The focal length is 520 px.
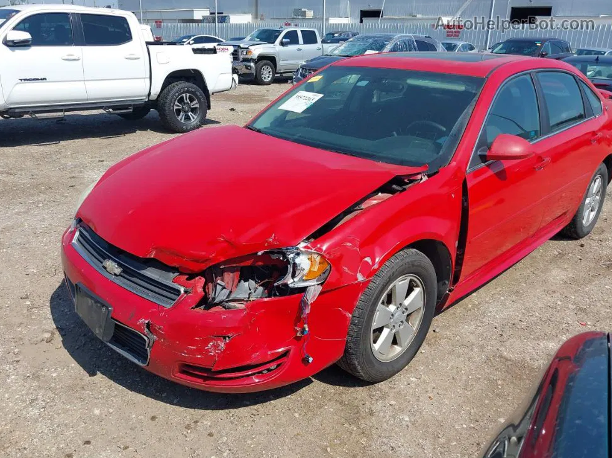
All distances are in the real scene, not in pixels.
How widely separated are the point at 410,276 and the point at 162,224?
135 centimetres

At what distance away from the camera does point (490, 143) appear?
3357 mm

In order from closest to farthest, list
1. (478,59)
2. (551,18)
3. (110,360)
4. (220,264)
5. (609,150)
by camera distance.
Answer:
1. (220,264)
2. (110,360)
3. (478,59)
4. (609,150)
5. (551,18)

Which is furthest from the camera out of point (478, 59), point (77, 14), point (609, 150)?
point (77, 14)

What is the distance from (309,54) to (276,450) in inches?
667

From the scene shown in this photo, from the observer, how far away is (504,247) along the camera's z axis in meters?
3.74

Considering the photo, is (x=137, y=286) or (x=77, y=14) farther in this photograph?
(x=77, y=14)

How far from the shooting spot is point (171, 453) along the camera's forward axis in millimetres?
2500

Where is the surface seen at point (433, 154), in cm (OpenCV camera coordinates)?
(77, -45, 319)

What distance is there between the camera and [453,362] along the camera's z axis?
10.8ft

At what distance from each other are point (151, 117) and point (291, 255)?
9699 millimetres

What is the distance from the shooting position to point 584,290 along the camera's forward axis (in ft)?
14.0

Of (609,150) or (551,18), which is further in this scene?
(551,18)

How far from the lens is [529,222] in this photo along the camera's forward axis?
3.91m

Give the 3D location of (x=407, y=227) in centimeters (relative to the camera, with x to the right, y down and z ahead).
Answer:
(54, -1, 279)

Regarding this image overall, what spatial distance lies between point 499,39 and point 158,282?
34.0m

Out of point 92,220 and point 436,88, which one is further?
point 436,88

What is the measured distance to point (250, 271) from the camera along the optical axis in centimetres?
254

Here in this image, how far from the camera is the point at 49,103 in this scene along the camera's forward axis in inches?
313

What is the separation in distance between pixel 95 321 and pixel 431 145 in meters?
2.18

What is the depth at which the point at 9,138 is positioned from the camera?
8.72 m

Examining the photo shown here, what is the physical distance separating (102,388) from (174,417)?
497 millimetres

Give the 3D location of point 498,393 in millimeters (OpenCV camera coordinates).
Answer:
(1105, 949, 3037)
